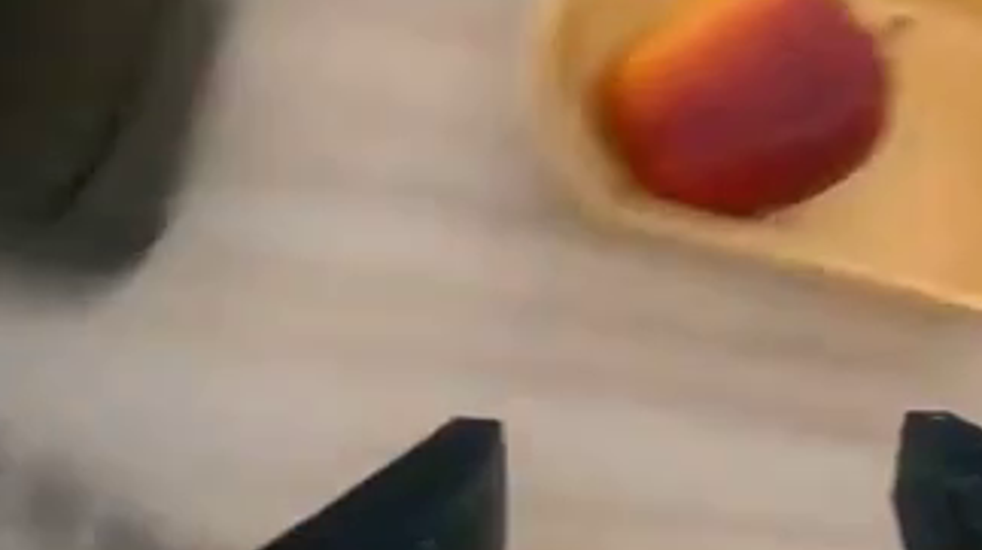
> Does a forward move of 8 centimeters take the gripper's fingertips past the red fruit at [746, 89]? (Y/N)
N
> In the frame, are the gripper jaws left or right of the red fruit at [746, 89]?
left
